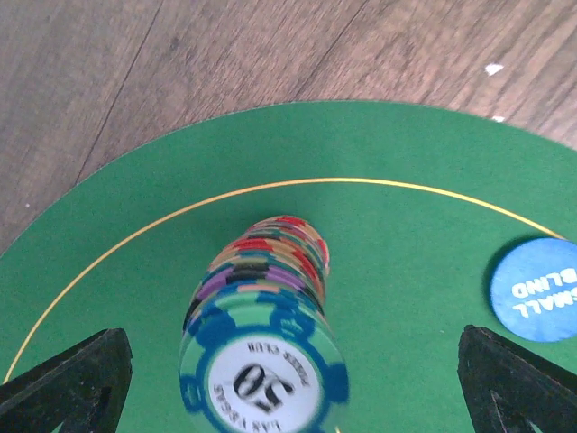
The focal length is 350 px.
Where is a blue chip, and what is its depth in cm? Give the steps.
Pixel: (534, 284)
Edge pixels: (533, 240), (533, 340)
Apparent size = 340 - 240 = 100 px
True size ≈ 4.7 cm
Depth = focal length × true size / apparent size = 350 × 4.7 / 100 = 16.4 cm
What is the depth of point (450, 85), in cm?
15.9
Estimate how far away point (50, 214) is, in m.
0.180
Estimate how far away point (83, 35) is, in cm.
17.0
